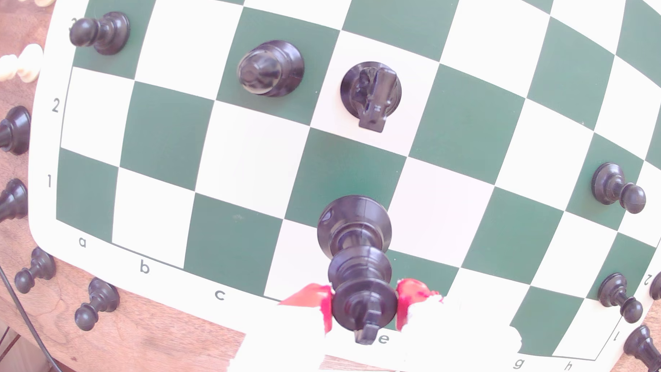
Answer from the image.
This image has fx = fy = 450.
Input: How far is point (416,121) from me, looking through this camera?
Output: About 0.155 meters from the camera.
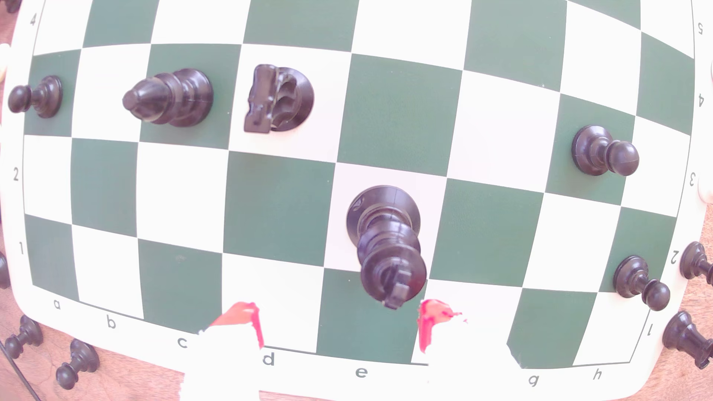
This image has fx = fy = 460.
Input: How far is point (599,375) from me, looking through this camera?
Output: About 0.175 meters from the camera.
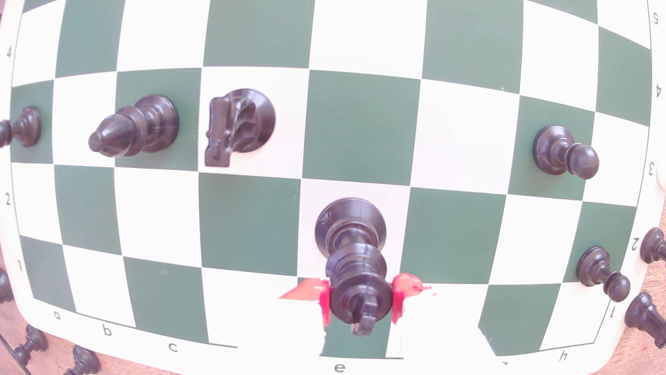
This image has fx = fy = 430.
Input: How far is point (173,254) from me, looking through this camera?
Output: About 0.148 meters from the camera.
